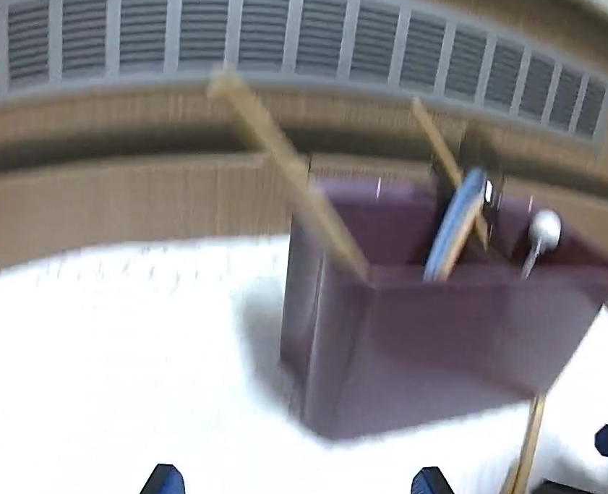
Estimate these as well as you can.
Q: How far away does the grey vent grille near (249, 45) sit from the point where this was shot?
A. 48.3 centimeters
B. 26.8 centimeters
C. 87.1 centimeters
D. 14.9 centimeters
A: B. 26.8 centimeters
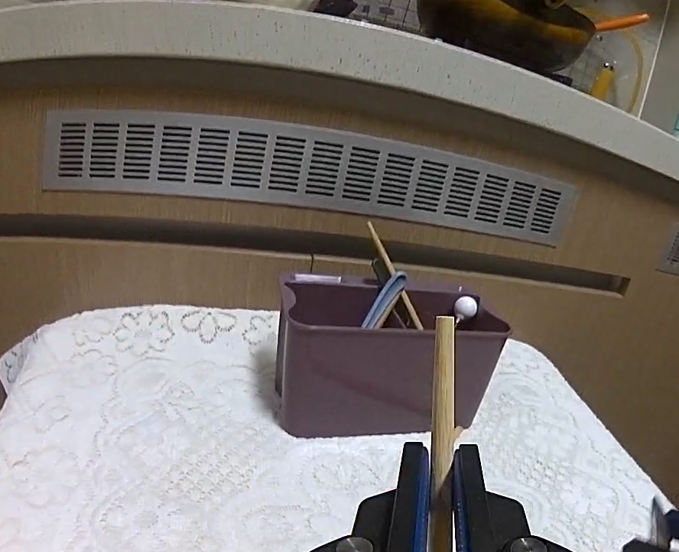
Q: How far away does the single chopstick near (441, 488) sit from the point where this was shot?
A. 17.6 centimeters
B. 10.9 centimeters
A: B. 10.9 centimeters
